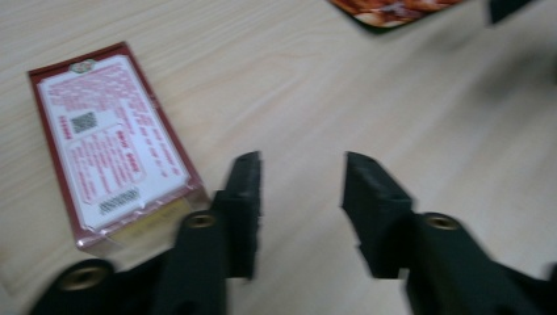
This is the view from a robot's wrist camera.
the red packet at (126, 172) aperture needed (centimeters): 5.8
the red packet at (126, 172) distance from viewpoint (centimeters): 14.0
